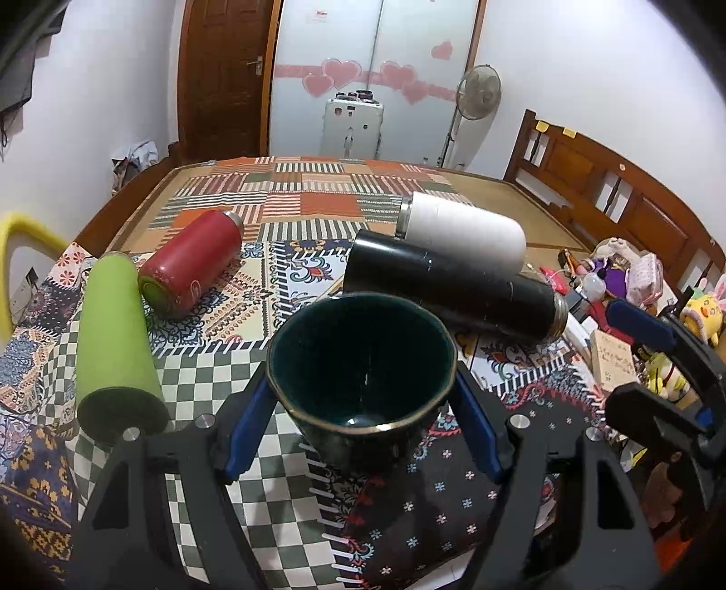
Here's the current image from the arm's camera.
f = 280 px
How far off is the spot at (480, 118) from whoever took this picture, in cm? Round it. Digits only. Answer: 153
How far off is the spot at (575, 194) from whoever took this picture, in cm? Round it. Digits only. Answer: 105
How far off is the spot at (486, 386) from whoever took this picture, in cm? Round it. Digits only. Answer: 20
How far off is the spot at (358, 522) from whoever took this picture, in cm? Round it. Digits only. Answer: 12
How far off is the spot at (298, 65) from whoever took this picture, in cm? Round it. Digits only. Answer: 142
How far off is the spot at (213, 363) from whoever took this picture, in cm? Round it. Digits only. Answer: 19
